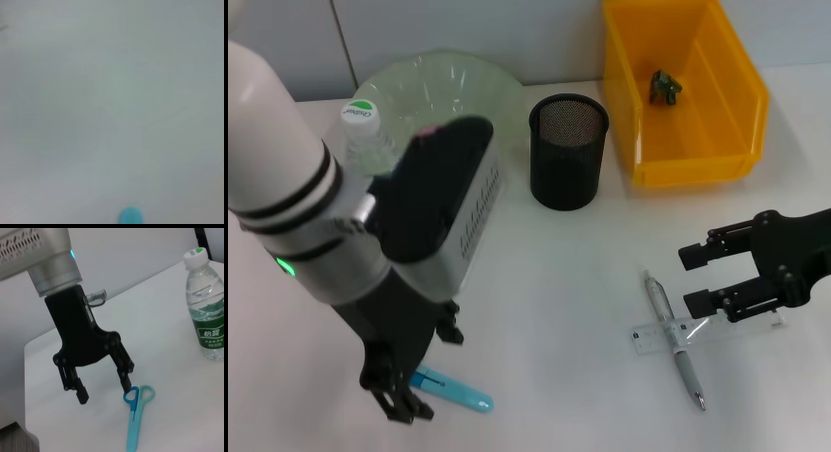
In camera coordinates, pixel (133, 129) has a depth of 280 millimeters.
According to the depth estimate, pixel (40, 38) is 291 millimeters from the camera.
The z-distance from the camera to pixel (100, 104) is 283 millimeters.
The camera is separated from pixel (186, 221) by 268 millimeters.
